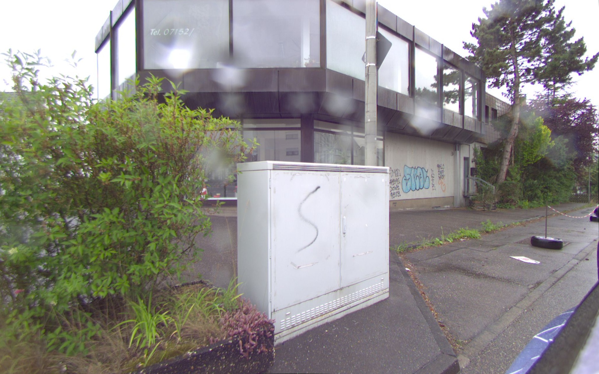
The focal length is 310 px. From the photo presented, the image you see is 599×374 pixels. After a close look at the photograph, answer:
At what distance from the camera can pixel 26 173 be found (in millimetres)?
1580

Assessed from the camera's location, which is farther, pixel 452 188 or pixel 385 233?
pixel 452 188

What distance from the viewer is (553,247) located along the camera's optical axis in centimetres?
712

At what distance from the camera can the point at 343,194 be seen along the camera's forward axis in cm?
315

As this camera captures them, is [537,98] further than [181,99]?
Yes

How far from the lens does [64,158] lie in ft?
6.09

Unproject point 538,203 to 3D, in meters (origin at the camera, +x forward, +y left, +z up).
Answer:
(20.26, -15.92, -1.23)

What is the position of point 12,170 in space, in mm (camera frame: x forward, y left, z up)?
(1547, 1411, 63)

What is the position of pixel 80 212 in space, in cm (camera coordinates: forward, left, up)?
(204, 142, -18)

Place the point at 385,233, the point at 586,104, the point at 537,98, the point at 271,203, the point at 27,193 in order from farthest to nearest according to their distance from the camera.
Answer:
the point at 537,98 → the point at 586,104 → the point at 385,233 → the point at 271,203 → the point at 27,193

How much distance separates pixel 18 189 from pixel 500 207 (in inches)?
759

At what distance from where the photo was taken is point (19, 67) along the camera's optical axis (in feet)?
5.55

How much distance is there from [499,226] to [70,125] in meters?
11.6

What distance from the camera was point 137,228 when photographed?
7.24 meters

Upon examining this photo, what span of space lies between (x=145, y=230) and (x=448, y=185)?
15739 mm

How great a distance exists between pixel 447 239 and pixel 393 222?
7.30 feet

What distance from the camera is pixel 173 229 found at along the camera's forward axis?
738 cm

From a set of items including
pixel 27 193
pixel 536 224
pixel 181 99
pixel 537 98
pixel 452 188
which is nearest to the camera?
pixel 27 193

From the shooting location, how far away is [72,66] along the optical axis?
6.13 feet

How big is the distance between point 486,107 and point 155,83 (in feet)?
64.0

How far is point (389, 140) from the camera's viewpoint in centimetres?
1353

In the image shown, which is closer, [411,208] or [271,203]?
[271,203]

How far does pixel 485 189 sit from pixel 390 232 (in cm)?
1126
